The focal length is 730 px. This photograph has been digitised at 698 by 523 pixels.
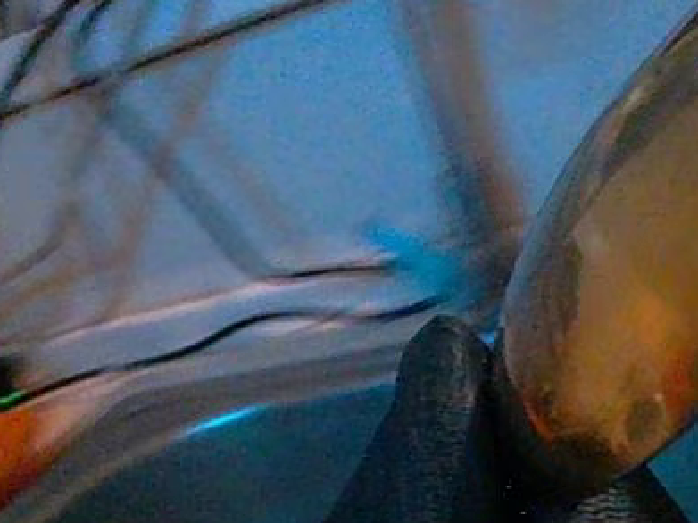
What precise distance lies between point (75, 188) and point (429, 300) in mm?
252

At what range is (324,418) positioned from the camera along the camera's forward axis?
1.319 feet

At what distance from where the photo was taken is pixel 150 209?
0.50 metres

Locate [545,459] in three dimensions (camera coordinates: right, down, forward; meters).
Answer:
(0.018, 0.019, 0.064)

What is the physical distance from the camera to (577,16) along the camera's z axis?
373 millimetres

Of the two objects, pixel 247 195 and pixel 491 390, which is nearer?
pixel 491 390

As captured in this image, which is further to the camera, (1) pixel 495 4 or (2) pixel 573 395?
(1) pixel 495 4

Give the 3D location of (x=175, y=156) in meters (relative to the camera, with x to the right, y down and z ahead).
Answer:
(-0.109, -0.067, 0.476)

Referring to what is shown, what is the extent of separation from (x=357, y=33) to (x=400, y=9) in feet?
0.10

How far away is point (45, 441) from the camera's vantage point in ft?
1.45

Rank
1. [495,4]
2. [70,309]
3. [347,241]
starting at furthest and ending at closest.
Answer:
[70,309] > [347,241] > [495,4]

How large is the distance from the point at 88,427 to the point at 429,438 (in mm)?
446

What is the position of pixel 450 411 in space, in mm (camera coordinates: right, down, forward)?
(10, 15, 69)

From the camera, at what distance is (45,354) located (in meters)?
0.57

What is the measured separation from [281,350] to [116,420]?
0.361 feet

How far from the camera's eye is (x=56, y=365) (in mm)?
567

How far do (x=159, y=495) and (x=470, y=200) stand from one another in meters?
0.24

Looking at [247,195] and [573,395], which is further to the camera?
[247,195]

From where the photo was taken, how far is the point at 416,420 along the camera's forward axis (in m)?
0.07

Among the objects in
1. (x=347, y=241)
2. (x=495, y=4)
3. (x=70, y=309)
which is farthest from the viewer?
(x=70, y=309)

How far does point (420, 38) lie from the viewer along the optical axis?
0.39m

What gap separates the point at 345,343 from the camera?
0.45m

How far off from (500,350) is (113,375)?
509mm
